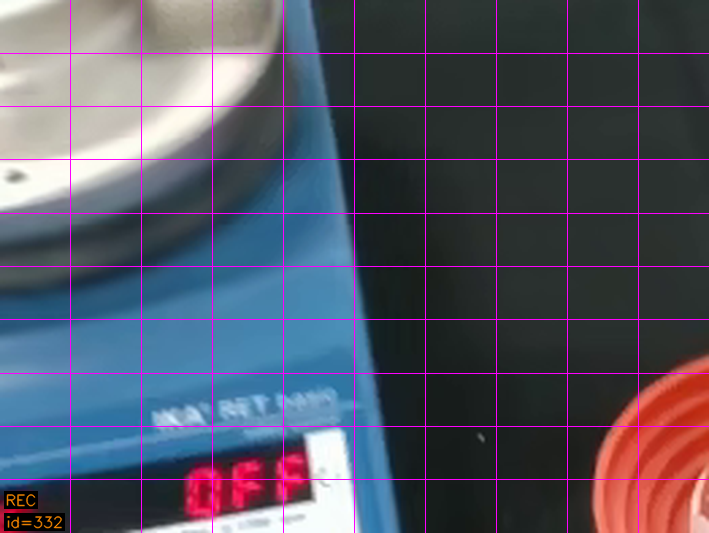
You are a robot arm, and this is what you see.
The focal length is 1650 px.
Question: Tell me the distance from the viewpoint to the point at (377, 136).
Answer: 53.3 centimeters

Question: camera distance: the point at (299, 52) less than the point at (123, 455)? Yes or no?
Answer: No

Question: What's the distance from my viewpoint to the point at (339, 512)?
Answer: 37.3 centimeters

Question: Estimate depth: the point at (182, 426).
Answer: 38.7 centimeters

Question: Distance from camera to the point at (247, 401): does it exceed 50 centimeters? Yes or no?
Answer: No

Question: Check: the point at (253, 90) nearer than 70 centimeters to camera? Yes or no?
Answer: Yes

